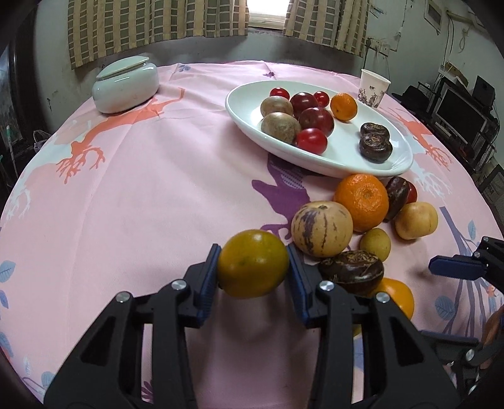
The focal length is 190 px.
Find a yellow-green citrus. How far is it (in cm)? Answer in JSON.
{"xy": [253, 263], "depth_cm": 9.0}
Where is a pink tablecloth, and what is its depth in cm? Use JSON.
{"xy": [151, 189], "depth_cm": 15.5}
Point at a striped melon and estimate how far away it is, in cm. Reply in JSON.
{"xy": [321, 228], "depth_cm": 10.6}
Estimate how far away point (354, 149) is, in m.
0.214
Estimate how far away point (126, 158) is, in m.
0.178
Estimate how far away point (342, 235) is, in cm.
10.5
